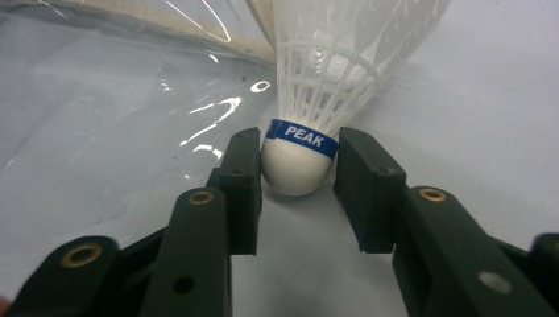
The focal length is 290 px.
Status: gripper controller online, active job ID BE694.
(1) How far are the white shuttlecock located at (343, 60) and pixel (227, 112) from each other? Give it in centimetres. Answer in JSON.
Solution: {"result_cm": 5.9}
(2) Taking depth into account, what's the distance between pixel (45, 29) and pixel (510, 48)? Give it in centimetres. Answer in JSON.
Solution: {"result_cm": 24.8}
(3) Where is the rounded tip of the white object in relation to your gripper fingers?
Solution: The rounded tip is between your two dark gripper fingers.
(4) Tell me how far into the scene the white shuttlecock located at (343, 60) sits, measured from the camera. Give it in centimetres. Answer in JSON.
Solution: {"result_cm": 9.1}
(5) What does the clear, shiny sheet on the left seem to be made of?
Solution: Clear plastic
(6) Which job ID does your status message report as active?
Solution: BE694
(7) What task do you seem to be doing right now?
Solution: You seem to be grasping a shuttlecock with your gripper.
